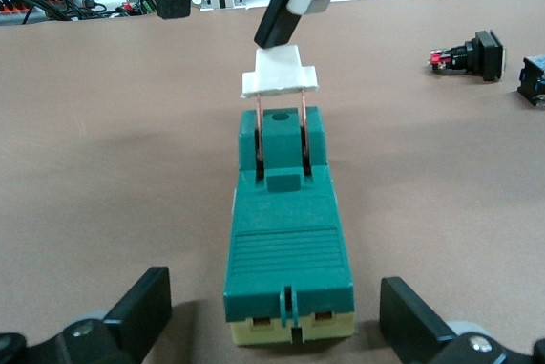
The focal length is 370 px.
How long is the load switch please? 106 millimetres
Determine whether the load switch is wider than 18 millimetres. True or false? True
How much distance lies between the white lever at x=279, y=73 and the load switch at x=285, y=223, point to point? 89 millimetres
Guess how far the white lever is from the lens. 199 millimetres
